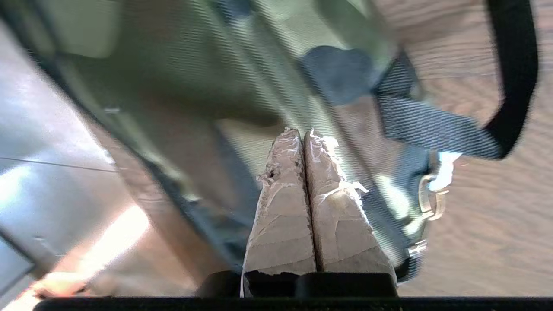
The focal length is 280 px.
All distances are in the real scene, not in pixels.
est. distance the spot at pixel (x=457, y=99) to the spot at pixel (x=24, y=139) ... 96 centimetres
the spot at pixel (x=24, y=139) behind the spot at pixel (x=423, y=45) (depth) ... 48 centimetres
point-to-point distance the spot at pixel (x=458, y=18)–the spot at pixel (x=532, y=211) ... 22 centimetres
